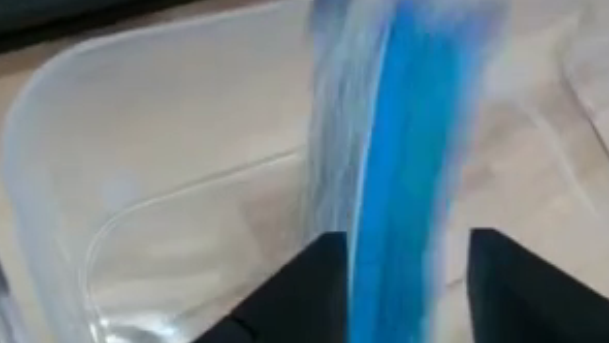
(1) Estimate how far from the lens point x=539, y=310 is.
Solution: Its depth is about 2.9 in.
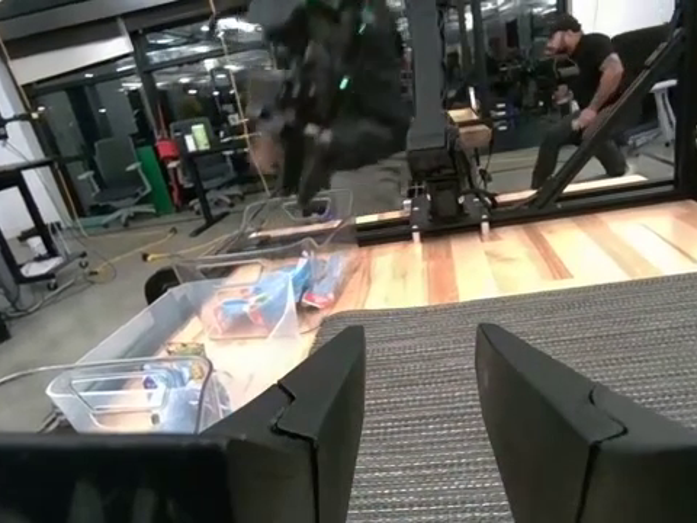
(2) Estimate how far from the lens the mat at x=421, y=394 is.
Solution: Its depth is about 15.0 in.
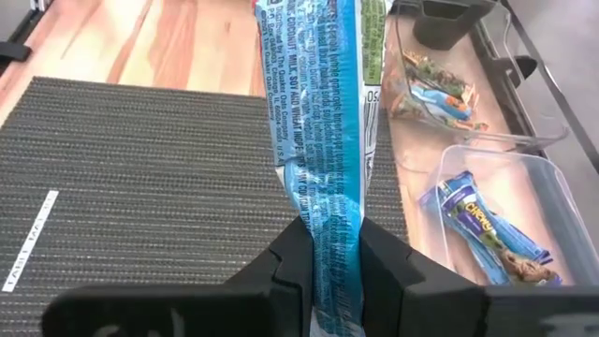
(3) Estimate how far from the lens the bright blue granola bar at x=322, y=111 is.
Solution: Its depth is about 3.5 in.
